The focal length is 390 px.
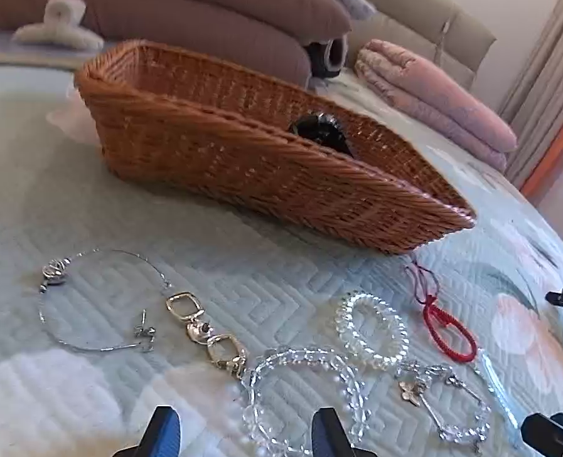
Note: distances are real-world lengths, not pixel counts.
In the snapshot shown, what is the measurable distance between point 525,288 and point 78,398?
0.50 meters

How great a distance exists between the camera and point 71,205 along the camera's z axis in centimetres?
19.2

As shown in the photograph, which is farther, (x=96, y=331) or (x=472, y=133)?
(x=472, y=133)

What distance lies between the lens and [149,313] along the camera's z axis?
15.7 cm

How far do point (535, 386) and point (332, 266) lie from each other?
0.20m

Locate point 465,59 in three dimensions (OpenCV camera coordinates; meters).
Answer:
(0.966, -0.947, 1.760)

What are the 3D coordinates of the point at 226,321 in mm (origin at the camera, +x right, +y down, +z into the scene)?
(-25, 42, 171)

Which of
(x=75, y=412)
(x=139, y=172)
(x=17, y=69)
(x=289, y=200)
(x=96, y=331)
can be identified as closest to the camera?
(x=75, y=412)

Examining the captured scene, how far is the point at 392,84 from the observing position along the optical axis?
1.30 metres

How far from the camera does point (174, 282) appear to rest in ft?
0.58

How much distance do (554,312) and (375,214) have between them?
37.4 centimetres

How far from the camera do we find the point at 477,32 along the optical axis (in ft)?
5.53

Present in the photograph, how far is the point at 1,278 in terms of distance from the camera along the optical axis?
136 millimetres

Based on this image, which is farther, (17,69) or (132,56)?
(17,69)

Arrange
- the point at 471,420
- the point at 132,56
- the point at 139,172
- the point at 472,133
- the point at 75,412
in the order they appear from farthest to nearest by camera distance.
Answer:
the point at 472,133, the point at 132,56, the point at 139,172, the point at 471,420, the point at 75,412

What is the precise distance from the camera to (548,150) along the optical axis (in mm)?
1749

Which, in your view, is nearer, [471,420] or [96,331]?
[96,331]

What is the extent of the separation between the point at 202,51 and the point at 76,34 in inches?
8.49

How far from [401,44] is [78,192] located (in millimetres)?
1837

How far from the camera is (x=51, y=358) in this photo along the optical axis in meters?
0.12

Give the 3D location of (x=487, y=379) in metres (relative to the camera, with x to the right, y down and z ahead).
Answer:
(0.144, 0.095, 0.225)

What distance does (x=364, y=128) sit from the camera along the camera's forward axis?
0.40 m

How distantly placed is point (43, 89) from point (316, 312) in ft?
1.08
